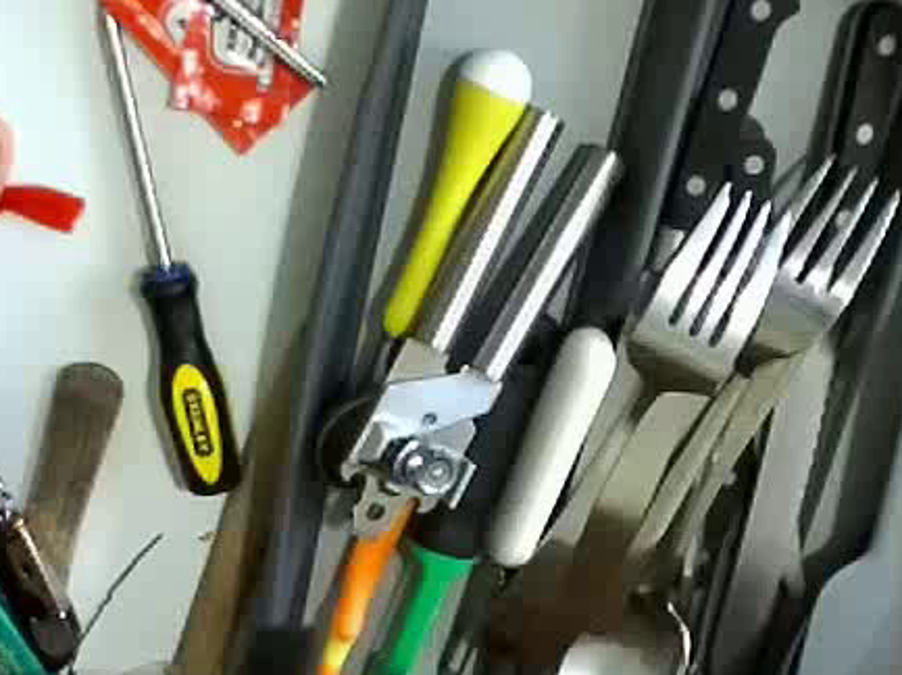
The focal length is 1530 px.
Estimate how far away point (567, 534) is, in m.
0.66
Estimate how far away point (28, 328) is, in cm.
61.4
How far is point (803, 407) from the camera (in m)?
0.62
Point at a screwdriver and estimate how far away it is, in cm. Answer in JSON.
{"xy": [186, 371], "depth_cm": 60.6}
